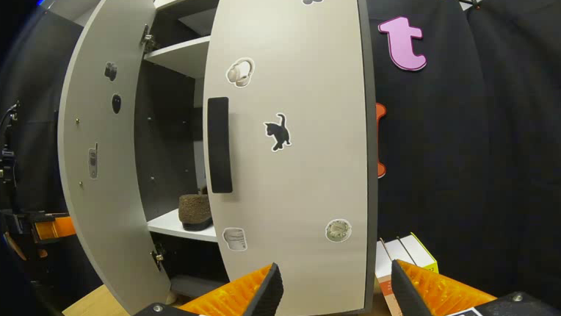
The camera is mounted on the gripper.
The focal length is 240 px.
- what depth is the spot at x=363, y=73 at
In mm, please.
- ~363 mm
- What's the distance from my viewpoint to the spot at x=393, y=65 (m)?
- ~0.819 m
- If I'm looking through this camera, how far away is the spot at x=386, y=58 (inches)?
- ~32.4 in
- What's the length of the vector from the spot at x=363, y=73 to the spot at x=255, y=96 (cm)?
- ~19.0 cm
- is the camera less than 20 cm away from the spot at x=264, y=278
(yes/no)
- yes
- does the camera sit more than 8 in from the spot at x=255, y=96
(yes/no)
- yes
